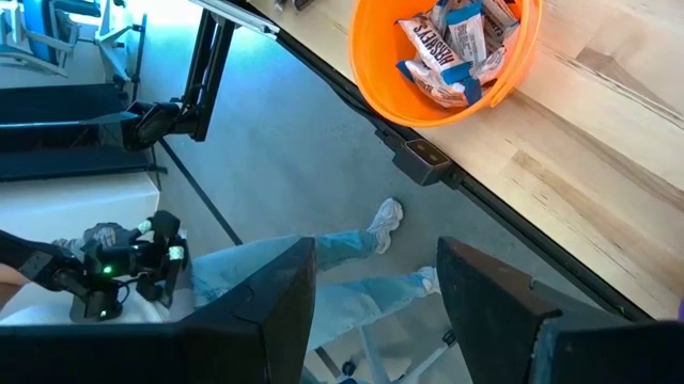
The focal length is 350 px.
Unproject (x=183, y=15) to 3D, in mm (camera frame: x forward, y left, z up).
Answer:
(2302, 1108, 1185)

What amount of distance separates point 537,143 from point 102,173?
10.499ft

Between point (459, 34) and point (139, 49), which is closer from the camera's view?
point (459, 34)

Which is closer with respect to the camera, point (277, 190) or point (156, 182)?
point (277, 190)

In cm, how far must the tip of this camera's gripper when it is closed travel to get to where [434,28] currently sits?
28.3

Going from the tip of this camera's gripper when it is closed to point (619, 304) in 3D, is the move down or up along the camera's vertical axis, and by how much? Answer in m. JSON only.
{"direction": "down", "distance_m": 0.083}

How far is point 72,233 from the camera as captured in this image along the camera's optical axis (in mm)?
2629

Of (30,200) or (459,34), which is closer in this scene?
(459,34)

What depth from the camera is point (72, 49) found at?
99.86 inches

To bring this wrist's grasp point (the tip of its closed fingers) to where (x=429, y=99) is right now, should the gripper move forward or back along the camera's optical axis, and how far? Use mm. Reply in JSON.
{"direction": "forward", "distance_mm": 237}

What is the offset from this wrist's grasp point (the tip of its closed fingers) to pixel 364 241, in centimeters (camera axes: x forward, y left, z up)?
(127.9, -5.4, -17.8)

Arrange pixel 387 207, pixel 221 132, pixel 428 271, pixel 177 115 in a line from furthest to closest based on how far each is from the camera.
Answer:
pixel 221 132 > pixel 387 207 > pixel 428 271 > pixel 177 115

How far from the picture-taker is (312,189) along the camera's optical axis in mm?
1767

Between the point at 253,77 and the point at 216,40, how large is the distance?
4.641ft

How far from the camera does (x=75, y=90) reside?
2835mm

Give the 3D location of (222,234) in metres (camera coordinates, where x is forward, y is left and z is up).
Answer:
(2.409, 0.875, -0.291)

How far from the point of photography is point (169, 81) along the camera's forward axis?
8.389 feet

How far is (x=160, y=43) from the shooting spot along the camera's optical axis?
2557 mm

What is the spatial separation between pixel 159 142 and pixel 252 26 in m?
2.698

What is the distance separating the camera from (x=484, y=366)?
0.254ft

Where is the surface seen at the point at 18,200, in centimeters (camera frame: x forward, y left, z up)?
(234.2, 224.9, -5.2)

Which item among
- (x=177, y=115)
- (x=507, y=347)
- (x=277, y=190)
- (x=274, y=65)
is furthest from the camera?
(x=277, y=190)

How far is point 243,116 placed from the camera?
2.043 meters

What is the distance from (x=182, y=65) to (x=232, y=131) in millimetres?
719

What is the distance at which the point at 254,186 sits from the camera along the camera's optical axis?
81.57 inches

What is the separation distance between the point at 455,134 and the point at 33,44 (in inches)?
129.02

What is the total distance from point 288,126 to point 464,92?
5.198 ft
